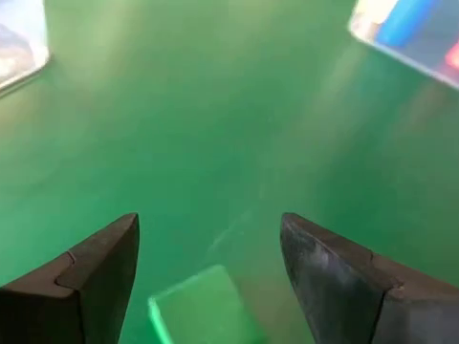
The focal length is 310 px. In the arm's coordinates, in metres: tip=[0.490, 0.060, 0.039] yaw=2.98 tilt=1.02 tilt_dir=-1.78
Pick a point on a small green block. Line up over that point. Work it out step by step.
Small green block: at (197, 306)
Spot straight below the gripper: (199, 272)
Gap right in the image ≈ -0.005 m
Gap up in the image ≈ -0.022 m
Image right, in the arm's axes = (cos(yaw), sin(yaw)) = (cos(2.98), sin(2.98)) = (-0.987, 0.161)
Image up, in the arm's axes = (-sin(yaw), cos(yaw)) = (-0.161, -0.987)
Move = gap right · image right + gap up · image up = -0.005 · (-0.987, 0.161) + (-0.022) · (-0.161, -0.987) = (0.008, 0.021) m
Goal = tip + move = (0.490, 0.060) + (0.008, 0.021) = (0.498, 0.081) m
Length of the move = √(0.008² + 0.021²) = 0.022 m
Lined up already (within 0.02 m)? 0.022 ≥ 0.02, so no
